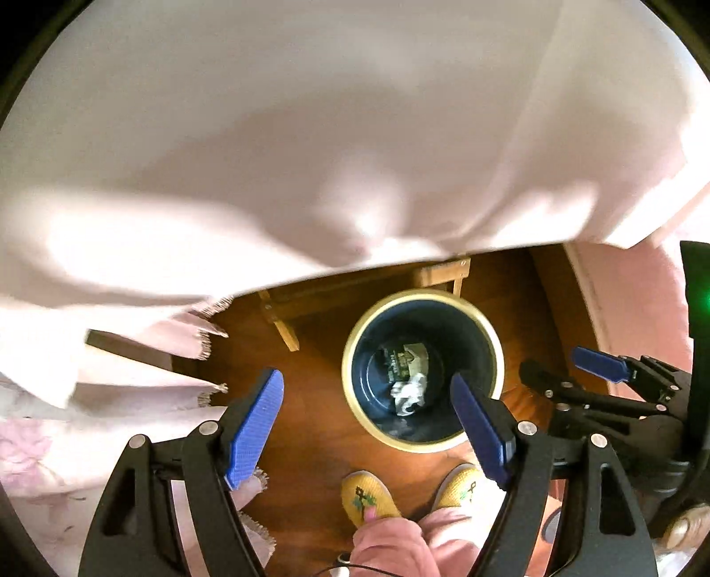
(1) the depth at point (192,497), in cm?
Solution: Around 4.3 cm.
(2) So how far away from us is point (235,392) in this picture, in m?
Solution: Roughly 0.521 m from the viewpoint.
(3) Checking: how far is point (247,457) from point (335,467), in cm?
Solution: 50.0 cm or so.
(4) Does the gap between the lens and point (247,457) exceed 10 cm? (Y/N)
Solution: N
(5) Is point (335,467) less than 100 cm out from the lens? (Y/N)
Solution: Y
